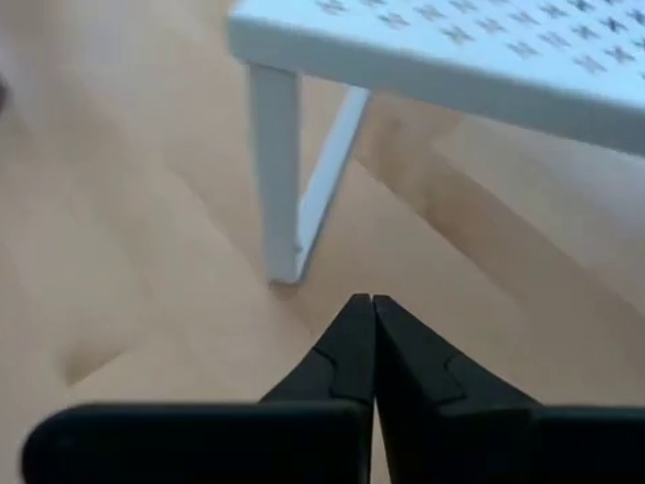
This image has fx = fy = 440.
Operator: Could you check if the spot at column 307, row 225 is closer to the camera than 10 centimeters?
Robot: no
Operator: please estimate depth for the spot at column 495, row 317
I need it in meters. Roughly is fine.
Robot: 0.22 meters
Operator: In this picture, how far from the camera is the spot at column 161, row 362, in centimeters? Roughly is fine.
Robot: 20 centimeters
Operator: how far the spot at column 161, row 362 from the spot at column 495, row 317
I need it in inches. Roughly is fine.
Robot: 6 inches
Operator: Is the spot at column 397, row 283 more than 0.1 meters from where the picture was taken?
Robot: yes
